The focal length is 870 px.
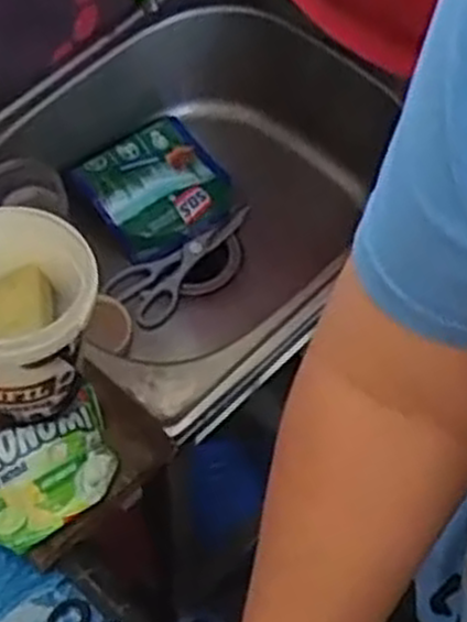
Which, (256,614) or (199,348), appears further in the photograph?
(199,348)

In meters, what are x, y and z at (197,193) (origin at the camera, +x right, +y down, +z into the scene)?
(-0.043, -0.129, 1.016)

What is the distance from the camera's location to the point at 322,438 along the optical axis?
0.380 metres

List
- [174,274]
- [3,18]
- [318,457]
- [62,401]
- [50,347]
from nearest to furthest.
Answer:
1. [318,457]
2. [50,347]
3. [62,401]
4. [3,18]
5. [174,274]

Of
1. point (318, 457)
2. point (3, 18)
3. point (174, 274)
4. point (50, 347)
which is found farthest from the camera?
point (174, 274)

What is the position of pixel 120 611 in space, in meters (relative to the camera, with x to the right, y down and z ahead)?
(-0.084, 0.224, 0.616)

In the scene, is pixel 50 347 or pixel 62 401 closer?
pixel 50 347

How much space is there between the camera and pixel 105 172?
1006 mm

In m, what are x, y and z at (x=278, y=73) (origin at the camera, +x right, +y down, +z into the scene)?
(0.044, -0.250, 0.999)

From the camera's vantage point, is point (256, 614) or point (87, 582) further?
point (87, 582)

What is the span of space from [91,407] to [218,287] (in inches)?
12.73

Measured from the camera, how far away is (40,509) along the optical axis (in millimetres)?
631

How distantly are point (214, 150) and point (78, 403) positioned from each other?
471 millimetres

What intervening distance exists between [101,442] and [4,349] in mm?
118

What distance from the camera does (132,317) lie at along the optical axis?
3.107 ft

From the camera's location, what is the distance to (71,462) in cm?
64.6

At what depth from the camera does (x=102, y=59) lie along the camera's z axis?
0.964 meters

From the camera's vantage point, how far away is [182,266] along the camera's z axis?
38.87 inches

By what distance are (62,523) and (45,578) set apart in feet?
0.146

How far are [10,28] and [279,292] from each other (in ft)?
1.276

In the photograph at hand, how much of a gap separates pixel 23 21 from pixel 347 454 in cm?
68.2

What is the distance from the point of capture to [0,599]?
2.039 ft

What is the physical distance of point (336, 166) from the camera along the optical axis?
3.385 ft
